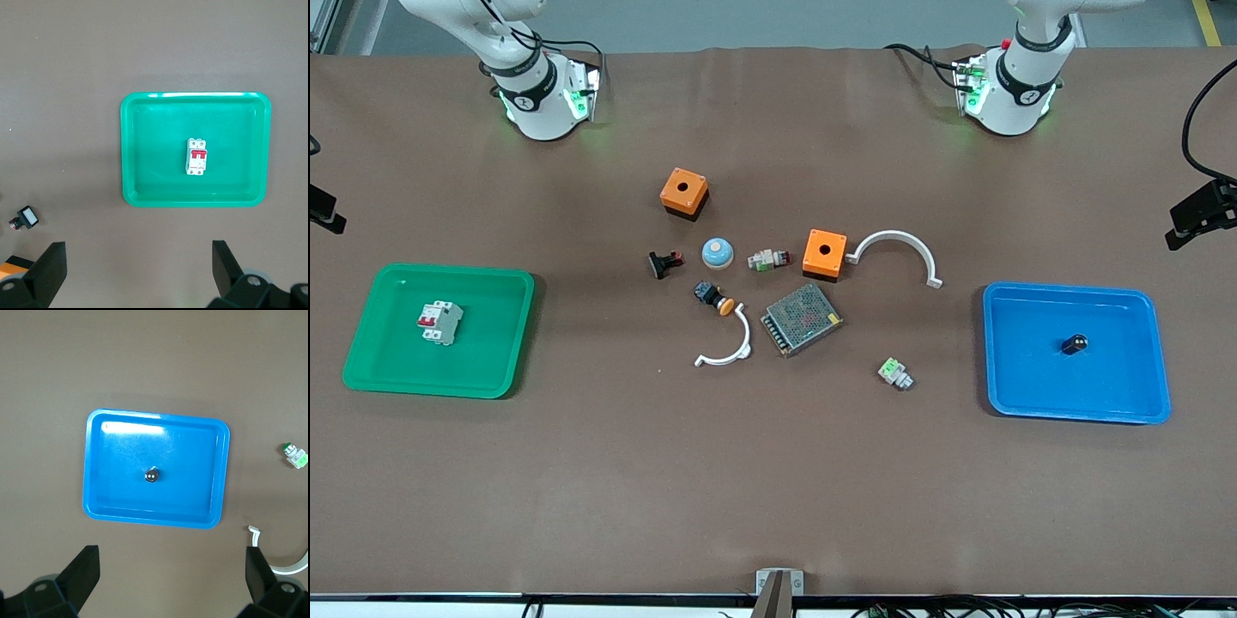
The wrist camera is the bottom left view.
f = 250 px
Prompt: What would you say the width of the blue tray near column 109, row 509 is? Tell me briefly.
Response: The true width of the blue tray near column 109, row 509 is 333 millimeters.

